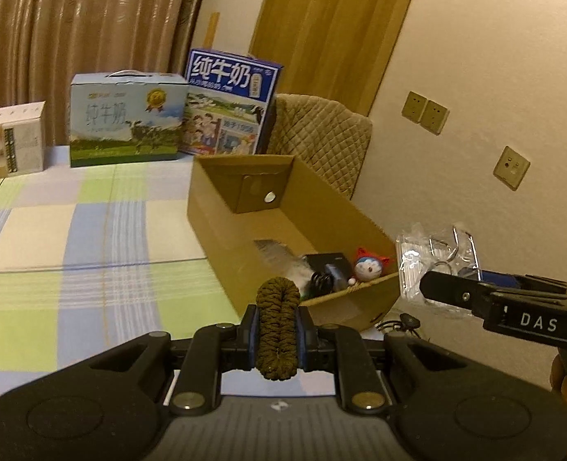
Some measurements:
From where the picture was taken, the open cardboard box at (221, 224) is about 405 mm away.
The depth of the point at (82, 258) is 403 mm.
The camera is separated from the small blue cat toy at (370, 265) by 409 mm.
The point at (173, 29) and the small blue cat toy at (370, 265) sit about 1407 mm from each other.
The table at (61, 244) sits 406 mm from the camera.
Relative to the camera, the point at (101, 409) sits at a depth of 49 mm.
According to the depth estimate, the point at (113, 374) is 62 mm from the camera.
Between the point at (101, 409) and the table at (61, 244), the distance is 482 mm.
